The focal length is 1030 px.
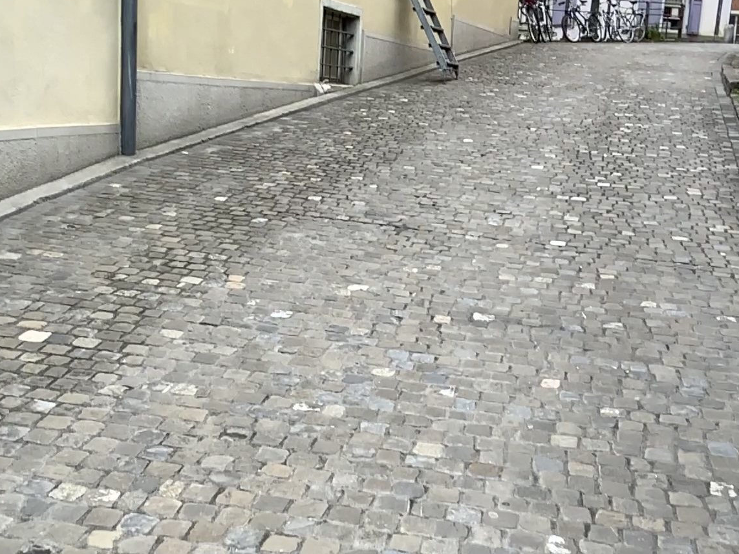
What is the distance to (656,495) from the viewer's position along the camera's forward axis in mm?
3167

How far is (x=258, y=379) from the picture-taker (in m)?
3.84

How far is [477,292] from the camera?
4.99 m

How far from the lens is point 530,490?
3.14 m

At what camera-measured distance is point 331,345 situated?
4.22 metres

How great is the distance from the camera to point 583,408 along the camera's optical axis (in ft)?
12.4

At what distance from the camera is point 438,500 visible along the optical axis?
3.05 m

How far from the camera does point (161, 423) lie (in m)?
3.43

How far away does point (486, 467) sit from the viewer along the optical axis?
3280 millimetres

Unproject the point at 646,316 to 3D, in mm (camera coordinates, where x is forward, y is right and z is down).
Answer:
(4807, 1291, 185)
